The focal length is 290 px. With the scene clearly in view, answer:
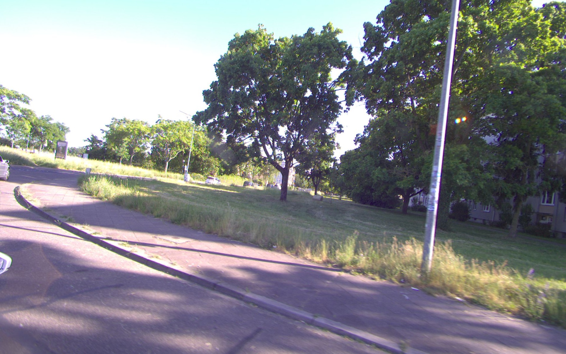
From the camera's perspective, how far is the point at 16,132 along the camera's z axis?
3542 centimetres

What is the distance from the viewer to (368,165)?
52.4 feet

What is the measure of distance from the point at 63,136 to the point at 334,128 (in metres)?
60.2

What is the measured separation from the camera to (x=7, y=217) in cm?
678

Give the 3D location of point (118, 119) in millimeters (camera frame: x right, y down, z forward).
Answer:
(-36894, -14123, 64704)

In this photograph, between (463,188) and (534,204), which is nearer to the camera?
(463,188)

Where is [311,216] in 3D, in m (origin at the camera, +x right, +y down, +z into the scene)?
(1.58, 1.72, 16.73)

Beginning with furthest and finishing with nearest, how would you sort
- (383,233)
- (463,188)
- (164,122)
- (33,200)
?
1. (164,122)
2. (463,188)
3. (383,233)
4. (33,200)

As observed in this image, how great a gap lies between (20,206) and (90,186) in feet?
15.3

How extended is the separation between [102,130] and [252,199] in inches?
2315

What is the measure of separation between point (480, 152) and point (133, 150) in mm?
60264

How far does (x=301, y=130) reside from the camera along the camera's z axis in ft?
76.3

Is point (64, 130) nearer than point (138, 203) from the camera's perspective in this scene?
No

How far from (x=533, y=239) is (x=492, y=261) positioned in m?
19.7

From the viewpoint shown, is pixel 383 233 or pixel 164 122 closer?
pixel 383 233

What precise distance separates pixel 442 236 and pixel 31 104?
6421 cm

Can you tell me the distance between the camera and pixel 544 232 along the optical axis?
2646 cm

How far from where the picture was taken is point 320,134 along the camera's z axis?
75.7 feet

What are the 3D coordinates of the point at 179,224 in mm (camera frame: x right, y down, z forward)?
(-2887, 1054, 7995)

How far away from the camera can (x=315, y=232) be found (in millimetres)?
9676

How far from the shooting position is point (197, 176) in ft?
220

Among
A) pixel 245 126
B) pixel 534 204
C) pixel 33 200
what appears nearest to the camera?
pixel 33 200

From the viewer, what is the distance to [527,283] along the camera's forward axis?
559cm
